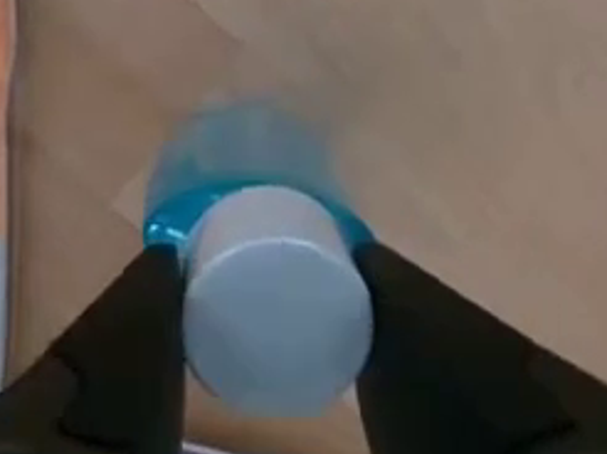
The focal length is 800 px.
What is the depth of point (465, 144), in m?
0.172
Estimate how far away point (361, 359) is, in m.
0.091
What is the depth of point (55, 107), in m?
0.175
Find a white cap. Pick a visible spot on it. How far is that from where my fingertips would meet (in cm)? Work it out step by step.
Where the fingertips would meet: at (276, 280), depth ≈ 10.9 cm
White cap: at (277, 287), depth ≈ 8.8 cm
Forward = object depth - fingertip depth = 8.8 - 10.9 = -2.1 cm
Right of the fingertips ≈ -0.2 cm
Down from the fingertips ≈ -0.3 cm
Straight-line distance = sqrt(forward^2 + right^2 + down^2) = sqrt((-2.1)^2 + (-0.2)^2 + (-0.3)^2) = 2.1 cm
